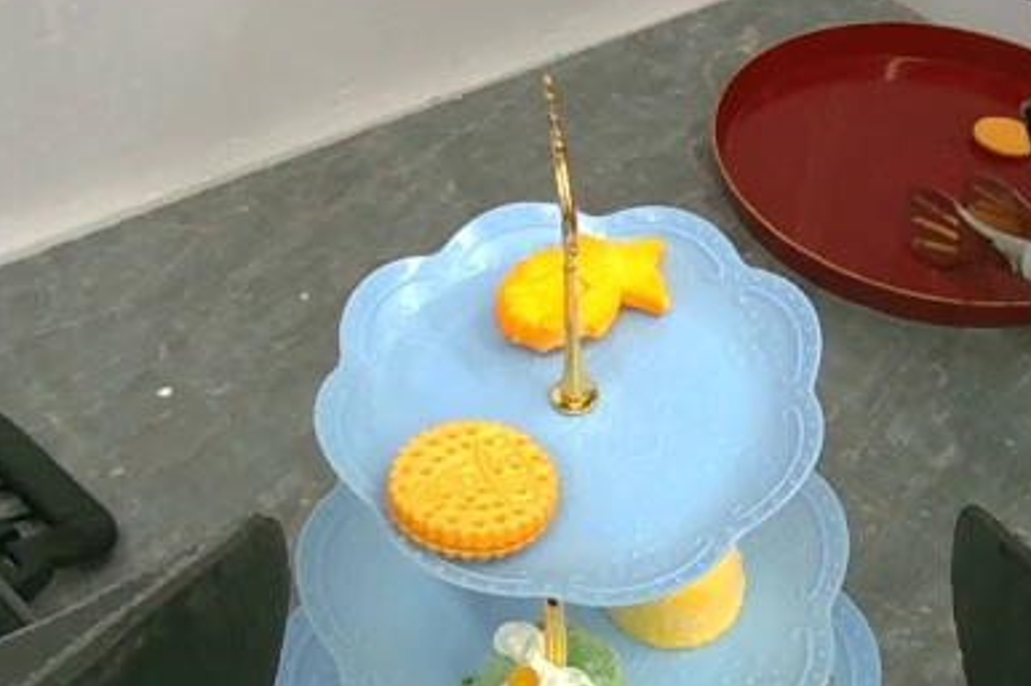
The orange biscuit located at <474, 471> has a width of 1.8 inches.
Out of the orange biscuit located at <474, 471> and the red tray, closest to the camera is the orange biscuit.
